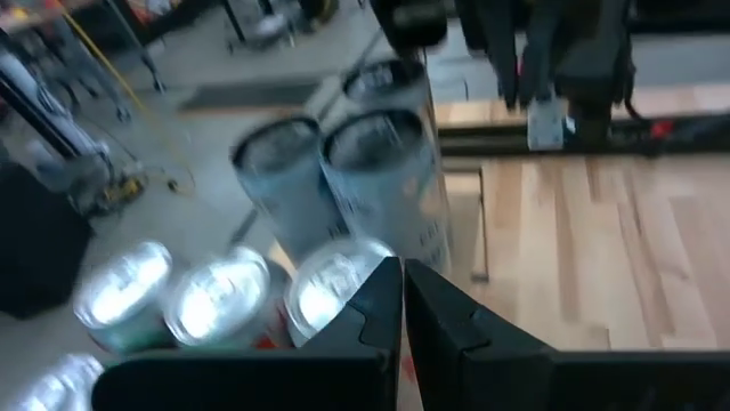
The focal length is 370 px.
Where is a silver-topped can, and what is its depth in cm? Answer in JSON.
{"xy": [379, 158], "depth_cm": 17.2}
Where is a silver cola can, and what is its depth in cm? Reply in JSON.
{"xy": [275, 159], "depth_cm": 19.6}
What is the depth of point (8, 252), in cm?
166.1
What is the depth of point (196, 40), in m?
4.589
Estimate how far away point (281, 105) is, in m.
2.834
